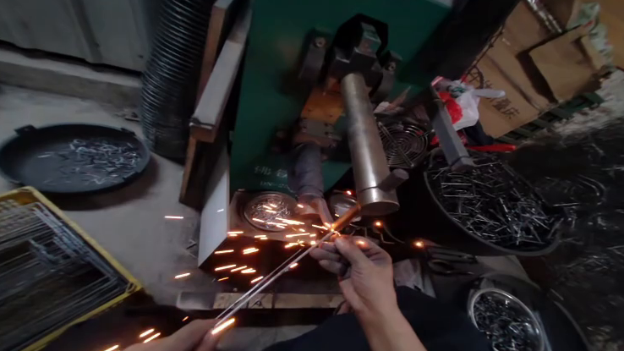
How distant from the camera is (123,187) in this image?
1.066m

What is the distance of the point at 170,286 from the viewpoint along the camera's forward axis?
2.815 ft

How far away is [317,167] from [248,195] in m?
0.443

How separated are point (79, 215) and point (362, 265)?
3.761ft

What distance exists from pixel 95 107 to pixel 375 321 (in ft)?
4.965

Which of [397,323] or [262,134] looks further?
[262,134]

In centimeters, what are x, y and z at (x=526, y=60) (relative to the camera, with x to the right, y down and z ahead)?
(71.5, -49.9, 84.5)

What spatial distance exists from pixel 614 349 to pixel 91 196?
2.378 metres

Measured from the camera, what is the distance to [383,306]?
0.941ft

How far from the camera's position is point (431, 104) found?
0.502 m

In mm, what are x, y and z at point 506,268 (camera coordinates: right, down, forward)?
(621, 391, 770)

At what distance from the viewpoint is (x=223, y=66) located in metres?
0.389

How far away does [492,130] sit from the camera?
3.304 ft

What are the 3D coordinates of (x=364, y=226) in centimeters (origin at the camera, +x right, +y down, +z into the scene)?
(19.0, 23.8, 90.4)

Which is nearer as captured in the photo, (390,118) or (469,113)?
(390,118)

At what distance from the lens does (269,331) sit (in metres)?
0.815

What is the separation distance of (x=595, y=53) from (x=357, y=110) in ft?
3.217

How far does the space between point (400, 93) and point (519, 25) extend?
64.5 centimetres

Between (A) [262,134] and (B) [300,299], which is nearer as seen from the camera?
(A) [262,134]

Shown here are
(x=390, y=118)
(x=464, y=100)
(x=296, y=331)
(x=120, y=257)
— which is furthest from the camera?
(x=120, y=257)

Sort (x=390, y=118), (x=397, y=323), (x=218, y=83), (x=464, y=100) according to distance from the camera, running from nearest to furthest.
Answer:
(x=397, y=323) → (x=218, y=83) → (x=390, y=118) → (x=464, y=100)

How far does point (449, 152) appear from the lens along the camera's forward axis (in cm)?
42.2

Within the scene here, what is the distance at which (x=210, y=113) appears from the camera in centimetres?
33.2
